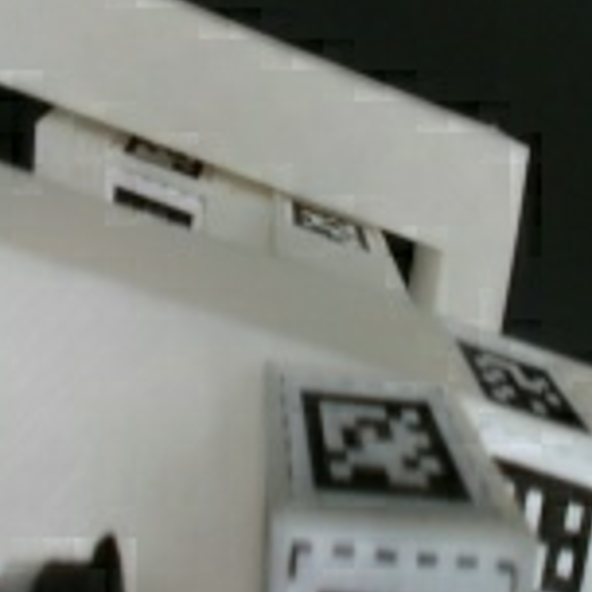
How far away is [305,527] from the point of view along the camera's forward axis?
0.224 feet

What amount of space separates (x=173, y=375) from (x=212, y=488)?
0.50 inches

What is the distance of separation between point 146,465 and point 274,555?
4.0 centimetres

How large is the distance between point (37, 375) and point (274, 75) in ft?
0.279

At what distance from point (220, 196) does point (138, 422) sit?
7.1cm

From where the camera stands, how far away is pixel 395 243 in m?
0.189

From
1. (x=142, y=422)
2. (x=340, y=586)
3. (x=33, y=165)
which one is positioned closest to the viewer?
(x=340, y=586)

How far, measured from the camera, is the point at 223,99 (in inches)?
6.53

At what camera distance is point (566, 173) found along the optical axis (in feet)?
0.653

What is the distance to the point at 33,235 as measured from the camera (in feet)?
0.329

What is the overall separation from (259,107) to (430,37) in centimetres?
6.1

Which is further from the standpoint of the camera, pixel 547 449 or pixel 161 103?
pixel 161 103

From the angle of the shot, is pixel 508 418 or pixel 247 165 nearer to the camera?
pixel 508 418

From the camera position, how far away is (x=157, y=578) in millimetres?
105

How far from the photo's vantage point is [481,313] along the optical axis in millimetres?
177

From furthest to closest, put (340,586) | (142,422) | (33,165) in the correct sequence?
(33,165) > (142,422) > (340,586)

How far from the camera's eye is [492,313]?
0.177m

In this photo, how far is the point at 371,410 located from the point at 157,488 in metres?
0.037

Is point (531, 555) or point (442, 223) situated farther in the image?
point (442, 223)

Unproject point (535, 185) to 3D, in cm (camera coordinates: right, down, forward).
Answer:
(7.9, -2.1, 19.8)

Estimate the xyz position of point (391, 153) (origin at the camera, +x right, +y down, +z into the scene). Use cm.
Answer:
(2.7, -2.2, 17.0)

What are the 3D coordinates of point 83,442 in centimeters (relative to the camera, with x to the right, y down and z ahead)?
(-3.4, 1.3, 10.1)

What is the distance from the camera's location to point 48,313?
97 millimetres
